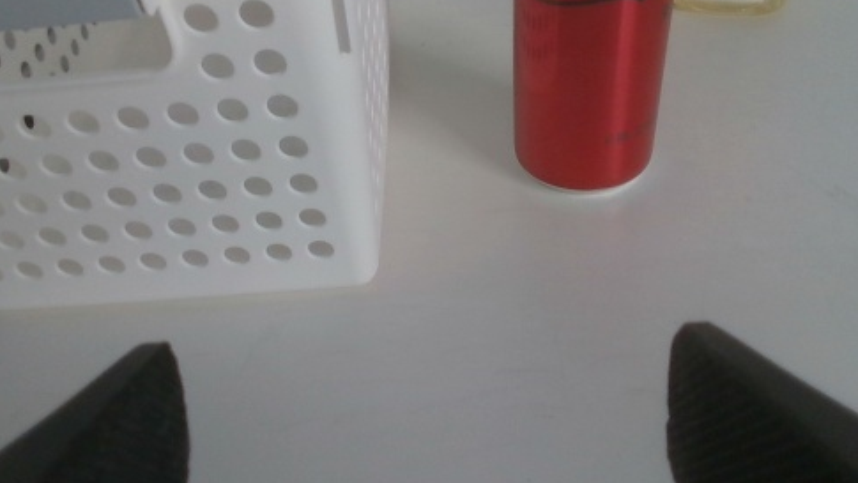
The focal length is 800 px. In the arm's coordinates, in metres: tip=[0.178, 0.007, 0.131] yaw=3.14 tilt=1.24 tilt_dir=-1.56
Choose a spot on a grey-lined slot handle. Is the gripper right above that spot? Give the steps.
Grey-lined slot handle: pixel (0, 0)
Where the gripper would land: below the picture
Offset right in the picture ≈ -0.107 m
Offset up in the picture ≈ 0.120 m
Picture right, in the arm's axes = (cos(yaw), sin(yaw)) = (cos(3.14), sin(3.14)) = (-1.000, 0.002)
Picture up, in the arm's axes = (-sin(yaw), cos(yaw)) = (-0.002, -1.000)
Move = offset right * picture right + offset up * picture up = -0.107 * (-1.000, 0.002) + 0.120 * (-0.002, -1.000) = (0.107, -0.120) m
New position = tip + move = (0.178, 0.007) + (0.107, -0.120) = (0.285, -0.113) m
Distance to move = sqrt(0.107^2 + (-0.120)^2) = 0.161 m
Lined up (within 0.02 m)? 0.161 >= 0.02, so no
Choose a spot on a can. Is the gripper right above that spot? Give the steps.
Can: pixel (593, 18)
Where the gripper would land: below the picture
Offset right in the picture ≈ 0.058 m
Offset up in the picture ≈ 0.168 m
Picture right, in the arm's axes = (cos(yaw), sin(yaw)) = (cos(3.14), sin(3.14)) = (-1.000, 0.002)
Picture up, in the arm's axes = (-sin(yaw), cos(yaw)) = (-0.002, -1.000)
Move = offset right * picture right + offset up * picture up = 0.058 * (-1.000, 0.002) + 0.168 * (-0.002, -1.000) = (-0.058, -0.168) m
New position = tip + move = (0.178, 0.007) + (-0.058, -0.168) = (0.120, -0.161) m
Distance to move = sqrt((-0.058)^2 + (-0.168)^2) = 0.178 m
Lined up (within 0.02 m)? 0.178 >= 0.02, so no
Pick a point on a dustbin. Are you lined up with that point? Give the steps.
Dustbin: pixel (160, 133)
Where the gripper would land: below the picture
Offset right in the picture ≈ -0.081 m
Offset up in the picture ≈ 0.129 m
Picture right, in the arm's axes = (cos(yaw), sin(yaw)) = (cos(3.14), sin(3.14)) = (-1.000, 0.002)
Picture up, in the arm's axes = (-sin(yaw), cos(yaw)) = (-0.002, -1.000)
Move = offset right * picture right + offset up * picture up = -0.081 * (-1.000, 0.002) + 0.129 * (-0.002, -1.000) = (0.081, -0.129) m
New position = tip + move = (0.178, 0.007) + (0.081, -0.129) = (0.259, -0.122) m
Distance to move = sqrt(0.081^2 + (-0.129)^2) = 0.152 m
Lined up (within 0.02 m)? 0.152 >= 0.02, so no
